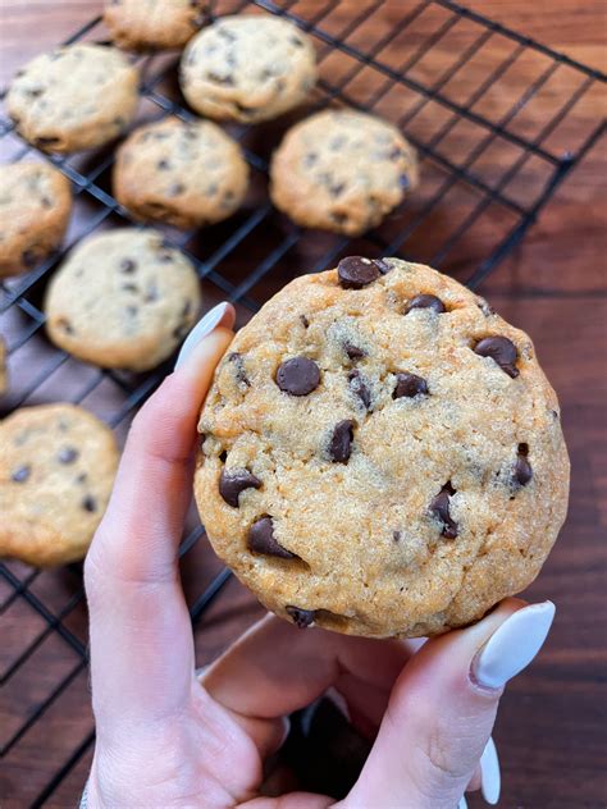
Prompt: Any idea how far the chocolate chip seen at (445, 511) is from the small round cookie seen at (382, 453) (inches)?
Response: Approx. 0.6 in.

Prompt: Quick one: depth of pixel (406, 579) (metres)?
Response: Approx. 0.188 m.

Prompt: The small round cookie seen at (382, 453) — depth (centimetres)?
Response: Approx. 19.0 cm.

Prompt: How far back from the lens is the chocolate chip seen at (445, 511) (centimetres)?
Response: Approx. 18.8 cm.

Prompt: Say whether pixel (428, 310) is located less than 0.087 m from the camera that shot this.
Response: No.

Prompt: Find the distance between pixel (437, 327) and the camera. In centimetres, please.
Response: Approx. 19.7 cm.

